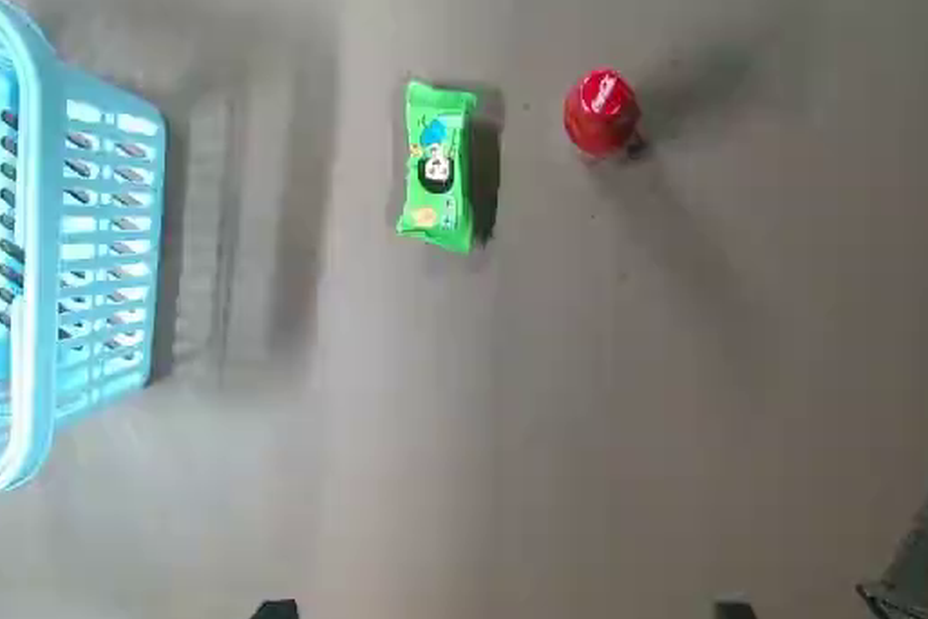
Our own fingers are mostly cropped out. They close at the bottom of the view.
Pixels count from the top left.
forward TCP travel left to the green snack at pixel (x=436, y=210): 41.5 centimeters
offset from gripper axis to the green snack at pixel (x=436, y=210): 8.3 centimeters left, then 12.8 centimeters up
